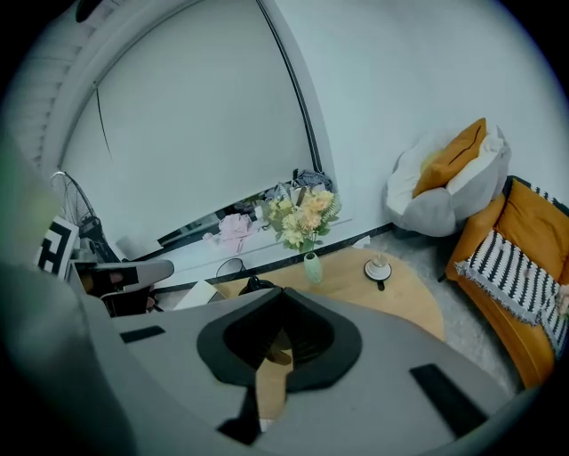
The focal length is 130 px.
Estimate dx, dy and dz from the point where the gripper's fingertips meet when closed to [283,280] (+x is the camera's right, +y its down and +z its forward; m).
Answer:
(-0.008, 0.146, 0.376)

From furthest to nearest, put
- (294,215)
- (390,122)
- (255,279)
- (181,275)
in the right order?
(181,275) → (390,122) → (294,215) → (255,279)

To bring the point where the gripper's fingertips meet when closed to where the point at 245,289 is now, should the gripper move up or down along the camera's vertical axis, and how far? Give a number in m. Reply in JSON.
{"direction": "down", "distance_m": 0.082}

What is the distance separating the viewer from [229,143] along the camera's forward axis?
2.640 ft

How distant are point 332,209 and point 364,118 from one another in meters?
0.77

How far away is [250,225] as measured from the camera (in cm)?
106.7

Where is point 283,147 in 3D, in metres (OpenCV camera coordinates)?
(-0.029, -0.578, 0.881)

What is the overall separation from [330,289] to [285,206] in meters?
0.29

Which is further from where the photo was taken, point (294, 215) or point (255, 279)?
point (294, 215)

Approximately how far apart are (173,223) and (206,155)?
67.8 cm

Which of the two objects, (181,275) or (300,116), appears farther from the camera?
(181,275)

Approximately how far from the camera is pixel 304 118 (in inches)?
31.12

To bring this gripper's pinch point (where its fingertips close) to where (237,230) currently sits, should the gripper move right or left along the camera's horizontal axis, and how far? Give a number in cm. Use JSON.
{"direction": "left", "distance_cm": 37.1}

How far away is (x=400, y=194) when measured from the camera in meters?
0.64

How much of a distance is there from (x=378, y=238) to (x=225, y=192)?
133.0cm

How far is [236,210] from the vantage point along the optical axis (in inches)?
48.55

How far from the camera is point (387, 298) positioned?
30.1cm

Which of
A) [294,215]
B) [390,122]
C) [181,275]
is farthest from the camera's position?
[181,275]

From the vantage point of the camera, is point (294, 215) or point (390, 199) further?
point (390, 199)

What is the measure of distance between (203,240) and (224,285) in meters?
0.81

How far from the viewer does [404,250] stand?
84.9 cm

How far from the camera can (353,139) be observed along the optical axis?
2.207 ft

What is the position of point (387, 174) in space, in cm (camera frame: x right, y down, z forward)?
(72.1, -38.7, 79.9)

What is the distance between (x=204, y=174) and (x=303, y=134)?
788 millimetres

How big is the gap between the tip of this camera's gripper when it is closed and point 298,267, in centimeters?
42.7

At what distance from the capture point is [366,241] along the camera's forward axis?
1.04m

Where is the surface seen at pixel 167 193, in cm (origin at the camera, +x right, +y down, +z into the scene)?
(-97.4, -27.8, 86.3)
